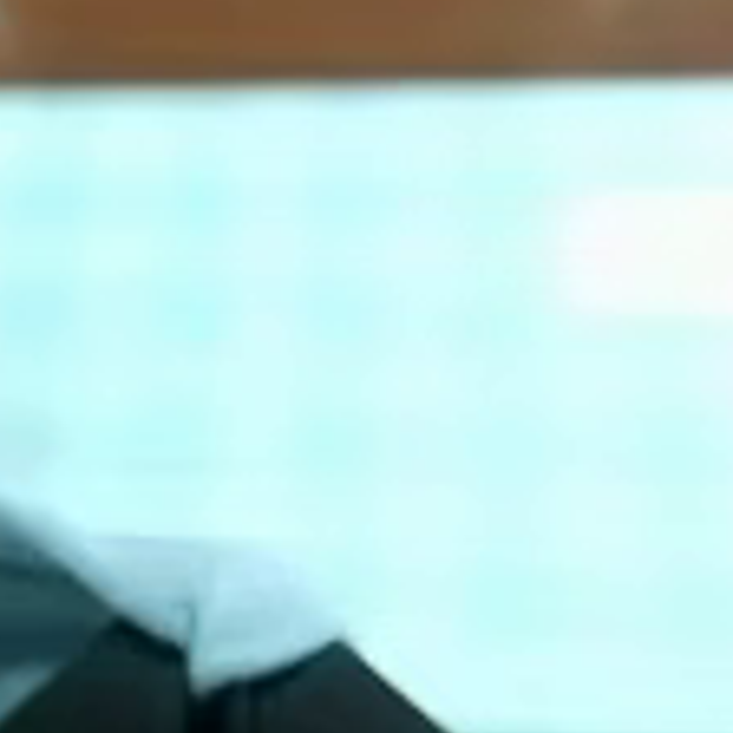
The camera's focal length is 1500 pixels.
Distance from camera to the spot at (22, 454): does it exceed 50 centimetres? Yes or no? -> yes
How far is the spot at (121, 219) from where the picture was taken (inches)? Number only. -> 30.7
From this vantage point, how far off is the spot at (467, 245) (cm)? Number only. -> 77.5
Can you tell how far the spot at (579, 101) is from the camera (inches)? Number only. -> 32.5
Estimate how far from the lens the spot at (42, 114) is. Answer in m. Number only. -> 0.816
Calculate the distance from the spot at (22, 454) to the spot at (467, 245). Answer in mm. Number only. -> 249
